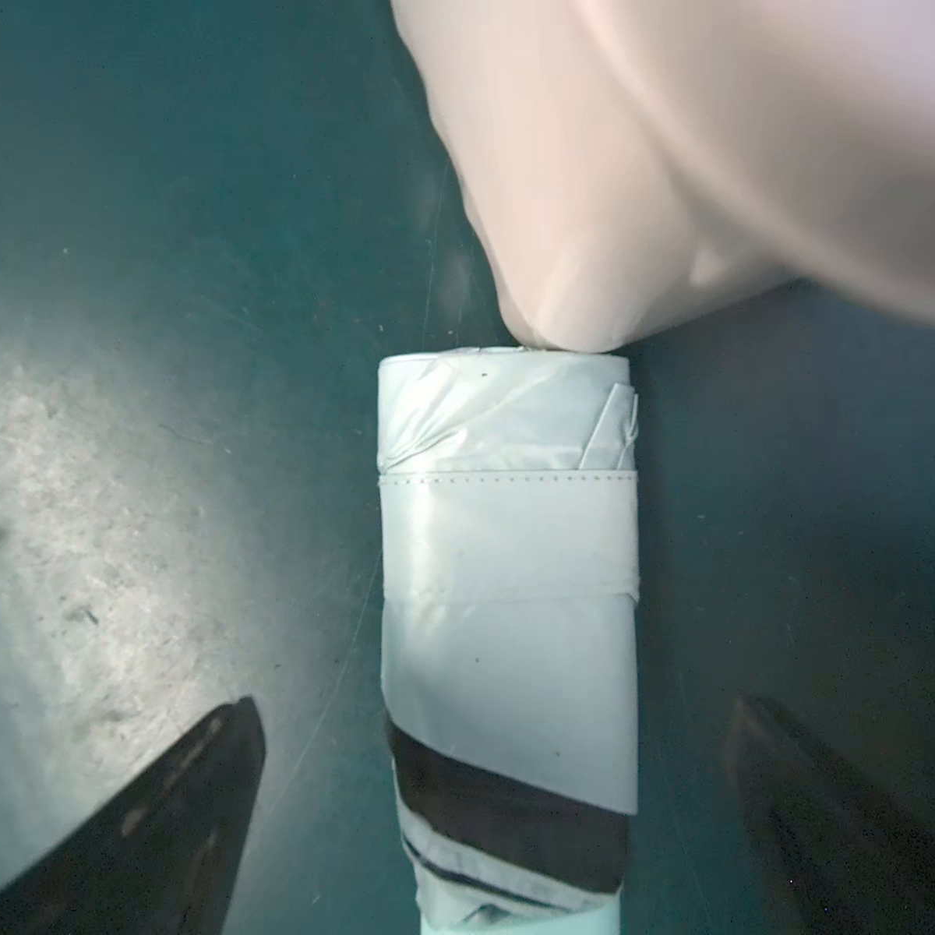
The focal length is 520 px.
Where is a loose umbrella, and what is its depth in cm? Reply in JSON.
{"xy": [508, 567], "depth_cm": 13.4}
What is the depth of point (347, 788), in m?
0.152
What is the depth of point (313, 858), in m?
0.148
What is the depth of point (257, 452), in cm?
15.7
